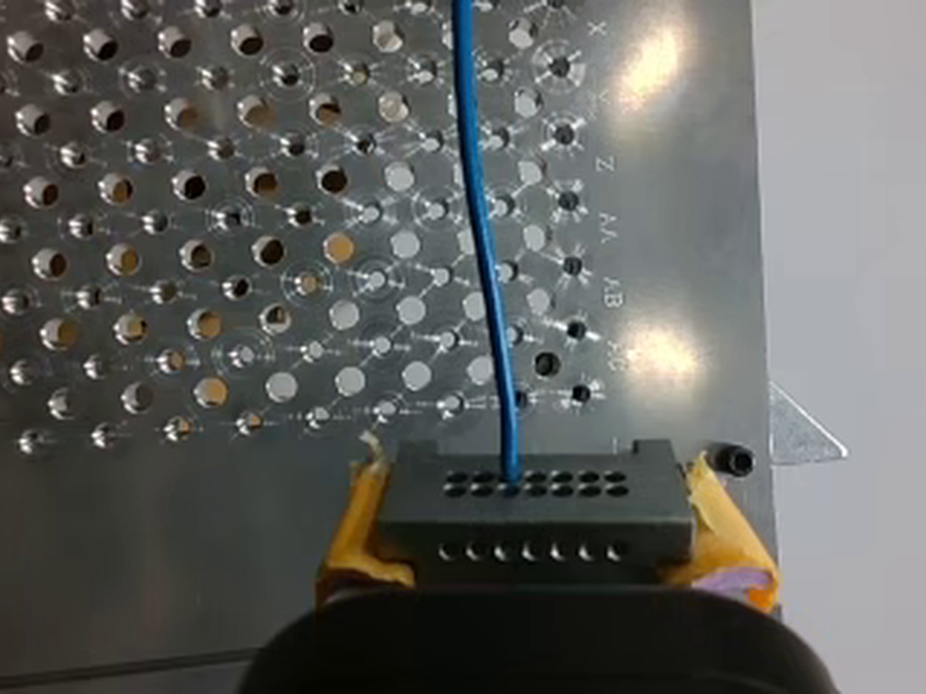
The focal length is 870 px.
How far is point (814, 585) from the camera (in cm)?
29.5
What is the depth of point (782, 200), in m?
0.29
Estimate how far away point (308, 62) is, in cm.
25.3
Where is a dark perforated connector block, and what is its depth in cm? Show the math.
Location: (591, 521)
Endpoints: (383, 511), (690, 511)
Size in pixels = 690 - 383 = 307 px
Real size ~ 4.2 cm
Depth = focal length * real size / size in pixels = 870 * 4.2 / 307 = 11.9 cm
